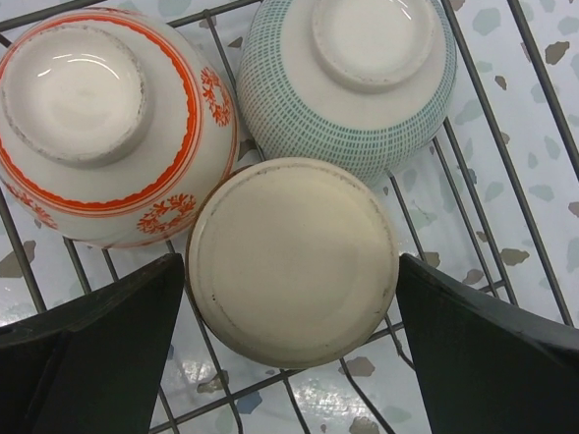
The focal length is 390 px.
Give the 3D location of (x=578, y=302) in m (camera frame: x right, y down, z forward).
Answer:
(0.181, 0.054, 0.239)

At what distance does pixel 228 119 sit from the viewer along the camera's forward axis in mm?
176

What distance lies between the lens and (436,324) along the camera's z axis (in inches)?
4.18

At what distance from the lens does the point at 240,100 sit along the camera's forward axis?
185 mm

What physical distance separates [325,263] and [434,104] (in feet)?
0.318

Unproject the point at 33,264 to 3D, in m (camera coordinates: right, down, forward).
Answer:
(-0.139, 0.026, 0.208)

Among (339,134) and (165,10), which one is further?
(165,10)

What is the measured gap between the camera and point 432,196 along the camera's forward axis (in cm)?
23.2

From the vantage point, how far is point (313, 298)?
0.113 meters

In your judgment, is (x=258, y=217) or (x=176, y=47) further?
(x=176, y=47)

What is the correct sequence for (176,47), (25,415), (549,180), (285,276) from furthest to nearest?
(549,180), (176,47), (285,276), (25,415)

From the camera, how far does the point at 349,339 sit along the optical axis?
4.51 inches

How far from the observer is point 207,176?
168mm

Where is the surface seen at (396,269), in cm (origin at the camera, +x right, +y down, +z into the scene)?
(3.3, 1.6, 11.8)

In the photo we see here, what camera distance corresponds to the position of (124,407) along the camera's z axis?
9.8cm

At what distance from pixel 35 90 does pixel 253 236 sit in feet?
0.304

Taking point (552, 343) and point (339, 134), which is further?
point (339, 134)

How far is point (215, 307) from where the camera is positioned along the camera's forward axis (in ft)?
0.366

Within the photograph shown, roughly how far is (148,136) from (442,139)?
0.172 meters

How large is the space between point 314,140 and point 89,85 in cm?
8.7

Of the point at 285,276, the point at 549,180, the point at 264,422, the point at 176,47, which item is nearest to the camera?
the point at 285,276

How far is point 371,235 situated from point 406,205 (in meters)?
0.123

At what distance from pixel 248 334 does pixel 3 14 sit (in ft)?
0.753
